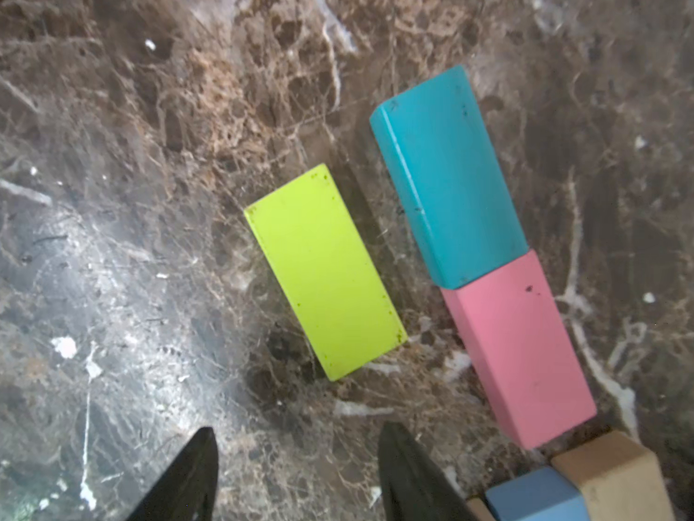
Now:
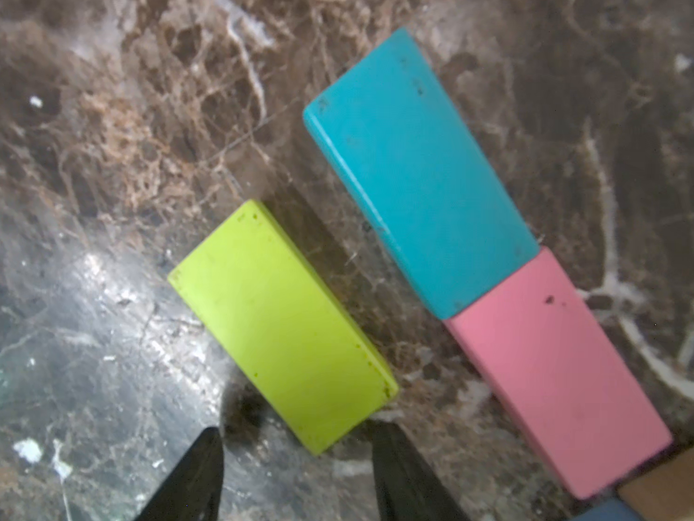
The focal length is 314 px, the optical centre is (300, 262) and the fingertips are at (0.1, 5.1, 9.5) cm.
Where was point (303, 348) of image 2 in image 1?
[340, 290]
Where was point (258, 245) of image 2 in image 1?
[323, 200]
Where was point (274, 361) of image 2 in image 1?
[316, 296]
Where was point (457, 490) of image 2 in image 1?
[430, 442]
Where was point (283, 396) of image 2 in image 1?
[317, 326]
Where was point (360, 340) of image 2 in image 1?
[386, 293]
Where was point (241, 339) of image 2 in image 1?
[293, 273]
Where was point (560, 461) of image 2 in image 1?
[516, 417]
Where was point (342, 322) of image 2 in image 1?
[375, 275]
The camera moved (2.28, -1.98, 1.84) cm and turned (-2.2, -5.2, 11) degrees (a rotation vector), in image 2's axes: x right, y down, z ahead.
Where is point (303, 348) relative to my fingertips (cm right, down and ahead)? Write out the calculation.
Same point in image 1: (340, 290)
Lens distortion: small
Without the rotation = (340, 290) rotated by (2.2, 5.2, -11) degrees = (373, 267)
Parallax in y = 267 − 348 = -81 px
Pixels from centre = 267 − 262 = 5 px
Depth = (focal length × move down − pixels from centre × move ahead) ÷ parallax = (314 × (-1.98) − 5 × 1.84) ÷ (-81) = (-621.72 − 9.2) ÷ (-81) = -630.92 ÷ (-81) = 7.8 cm
Right of the camera = (x − centre x) × depth ÷ focal length = (303 − 300) × 7.8 ÷ 314 = 0.1 cm
Down from the camera = (y − centre y) × depth ÷ focal length = (348 − 262) × 7.8 ÷ 314 = 2.1 cm
From the fingertips = (right, down, depth) − fingertips = (0.1, 2.1, 7.8) − (0.1, 5.1, 9.5) = (0.0, -3.0, -1.7) cm
If I closed now, would that point be between the fingertips? no
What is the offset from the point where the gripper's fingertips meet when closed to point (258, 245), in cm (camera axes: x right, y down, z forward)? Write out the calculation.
Same point in image 1: (323, 200)
Lens distortion: small
Without the rotation = (323, 200) rotated by (2.2, 5.2, -11) degrees = (338, 181)
Parallax in x = 338 − 258 = 80 px
Pixels from centre = 338 − 300 = 38 px
Depth = (focal length × move right − pixels from centre × move ahead) ÷ parallax = (314 × 2.28 − 38 × 1.84) ÷ 80 = (715.92 − 69.92) ÷ 80 = 646 ÷ 80 = 8.1 cm
Right of the camera = (x − centre x) × depth ÷ focal length = (258 − 300) × 8.1 ÷ 314 = -1.1 cm
Down from the camera = (y − centre y) × depth ÷ focal length = (245 − 262) × 8.1 ÷ 314 = -0.4 cm
From the fingertips = (right, down, depth) − fingertips = (-1.1, -0.4, 8.1) − (0.1, 5.1, 9.5) = (-1.2, -5.5, -1.4) cm
If I closed now, would that point be between the fingertips? no
